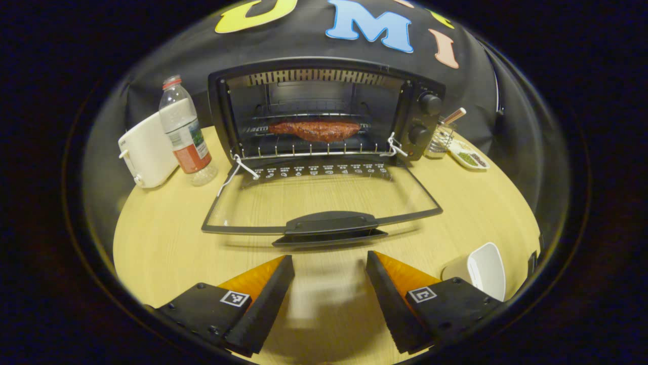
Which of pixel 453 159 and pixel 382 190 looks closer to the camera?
pixel 382 190

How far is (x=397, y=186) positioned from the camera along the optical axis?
0.25 m

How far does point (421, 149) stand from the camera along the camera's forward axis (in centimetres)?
25.5

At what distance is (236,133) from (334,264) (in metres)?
0.25

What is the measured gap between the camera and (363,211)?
0.21 metres

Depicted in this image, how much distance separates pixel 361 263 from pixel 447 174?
0.29 metres

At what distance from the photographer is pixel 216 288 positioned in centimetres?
6.3

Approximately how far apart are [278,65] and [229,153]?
0.17 m

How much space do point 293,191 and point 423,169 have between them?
0.26 metres

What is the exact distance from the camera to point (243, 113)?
0.724 ft

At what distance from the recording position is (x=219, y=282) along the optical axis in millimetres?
126

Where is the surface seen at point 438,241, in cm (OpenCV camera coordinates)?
(15.8, 8.8, 17.0)

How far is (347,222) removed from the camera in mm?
150

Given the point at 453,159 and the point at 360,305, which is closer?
the point at 360,305

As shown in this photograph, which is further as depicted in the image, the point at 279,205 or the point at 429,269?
the point at 279,205

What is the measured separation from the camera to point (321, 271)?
150 millimetres

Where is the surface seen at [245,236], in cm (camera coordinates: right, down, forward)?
(-10.1, 7.5, 18.1)
